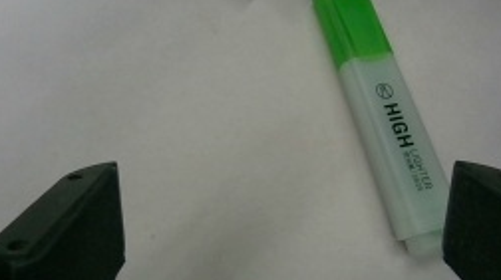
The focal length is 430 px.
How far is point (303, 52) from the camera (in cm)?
19.2
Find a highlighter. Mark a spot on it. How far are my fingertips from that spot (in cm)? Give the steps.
Where the fingertips would meet: pixel (287, 183), depth ≈ 11.4 cm
Highlighter: pixel (410, 177), depth ≈ 16.1 cm
Forward = object depth - fingertip depth = 16.1 - 11.4 = 4.7 cm
Right of the fingertips ≈ 5.0 cm
Down from the fingertips ≈ 0.1 cm
Total distance = √(forward² + right² + down²) = √(4.7² + 5.0² + 0.1²) = 6.9 cm
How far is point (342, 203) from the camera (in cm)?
17.0
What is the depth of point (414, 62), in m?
0.198
